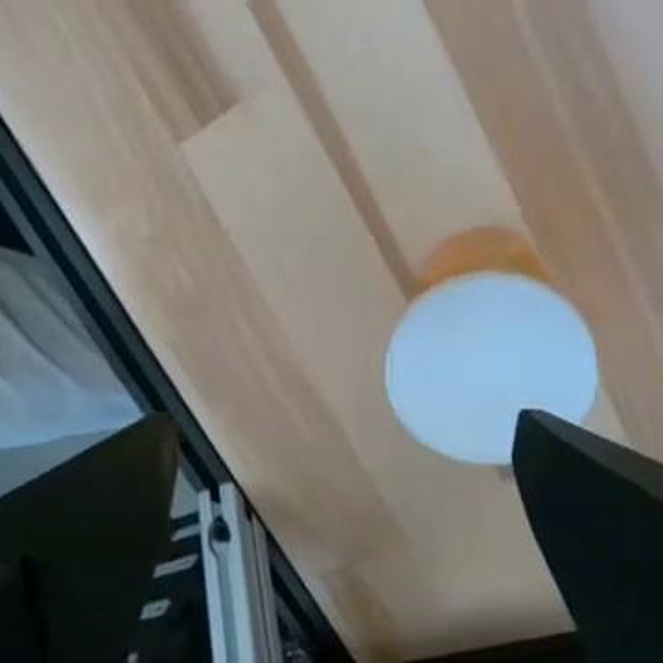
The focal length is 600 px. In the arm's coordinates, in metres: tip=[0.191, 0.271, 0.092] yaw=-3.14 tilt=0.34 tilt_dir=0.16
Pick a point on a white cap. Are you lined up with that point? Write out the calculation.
White cap: pixel (516, 395)
Going straight down, the gripper lands at: (384, 365)
Error right in the picture ≈ 0.029 m
Error up in the picture ≈ -0.003 m
Picture right, in the arm's axes = (cos(yaw), sin(yaw)) = (cos(-3.14), sin(-3.14)) = (-1.000, -0.002)
Picture up, in the arm's axes = (-sin(yaw), cos(yaw)) = (0.002, -1.000)
Move = error right × picture right + error up × picture up = 0.029 × (-1.000, -0.002) + (-0.003) × (0.002, -1.000) = (-0.029, 0.003) m
Target = tip + move = (0.191, 0.271) + (-0.029, 0.003) = (0.162, 0.274) m
Length of the move = √((-0.029)² + 0.003²) = 0.029 m
Lined up (within 0.02 m)? 0.029 ≥ 0.02, so no
